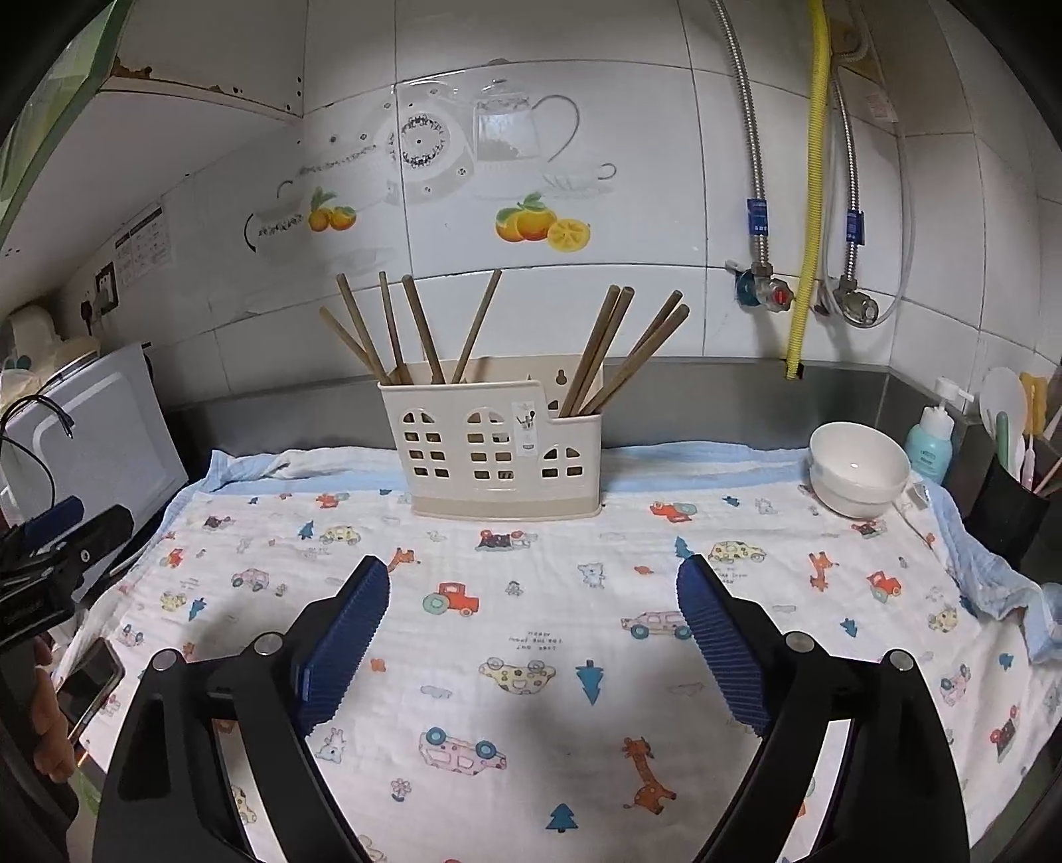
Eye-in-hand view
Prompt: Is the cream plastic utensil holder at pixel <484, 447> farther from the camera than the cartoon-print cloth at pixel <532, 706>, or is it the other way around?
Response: I think the cream plastic utensil holder.

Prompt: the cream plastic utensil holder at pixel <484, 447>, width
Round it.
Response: It's about 19 cm across.

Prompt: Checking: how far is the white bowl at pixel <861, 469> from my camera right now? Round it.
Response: Somewhere near 36 cm.

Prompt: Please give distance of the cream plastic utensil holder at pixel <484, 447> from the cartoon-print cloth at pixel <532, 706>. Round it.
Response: They're about 21 cm apart.

